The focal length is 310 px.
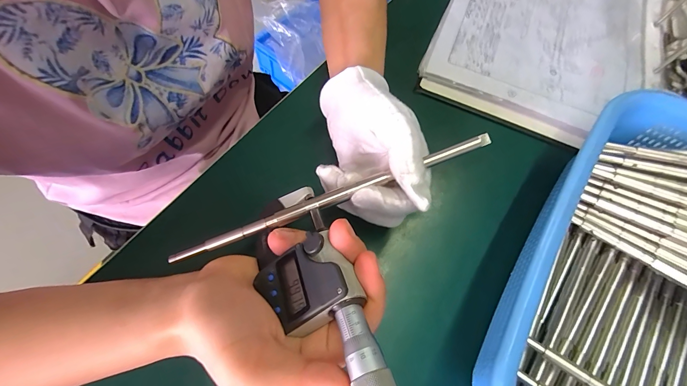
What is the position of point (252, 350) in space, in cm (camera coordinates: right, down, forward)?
(-4.0, 6.9, 13.6)

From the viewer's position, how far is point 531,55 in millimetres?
326

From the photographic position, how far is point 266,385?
5.12 inches

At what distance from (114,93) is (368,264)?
8.26 inches

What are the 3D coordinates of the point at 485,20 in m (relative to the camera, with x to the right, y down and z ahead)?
(0.157, -0.191, 0.341)

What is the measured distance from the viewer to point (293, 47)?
0.809 meters

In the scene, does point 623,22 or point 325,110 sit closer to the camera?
point 325,110

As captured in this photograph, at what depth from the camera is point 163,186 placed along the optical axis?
357mm

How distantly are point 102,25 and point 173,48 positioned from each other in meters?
0.048

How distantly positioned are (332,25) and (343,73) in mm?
89

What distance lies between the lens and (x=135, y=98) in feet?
0.746

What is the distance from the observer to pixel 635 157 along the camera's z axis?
9.20 inches

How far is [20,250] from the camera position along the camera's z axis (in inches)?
28.19

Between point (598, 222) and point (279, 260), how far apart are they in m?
0.239

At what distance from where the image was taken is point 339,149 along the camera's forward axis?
25.3 cm

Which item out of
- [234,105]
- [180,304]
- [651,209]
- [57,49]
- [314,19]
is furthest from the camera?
[314,19]

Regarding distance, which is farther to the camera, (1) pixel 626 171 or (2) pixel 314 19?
(2) pixel 314 19

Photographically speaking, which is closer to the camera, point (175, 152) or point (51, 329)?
point (51, 329)

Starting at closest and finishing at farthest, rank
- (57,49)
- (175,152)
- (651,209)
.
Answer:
(57,49) → (651,209) → (175,152)

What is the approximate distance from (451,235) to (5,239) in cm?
95.5

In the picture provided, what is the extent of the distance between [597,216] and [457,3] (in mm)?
267

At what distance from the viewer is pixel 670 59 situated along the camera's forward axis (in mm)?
328

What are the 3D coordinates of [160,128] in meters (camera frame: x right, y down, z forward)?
(-0.152, -0.054, 0.256)
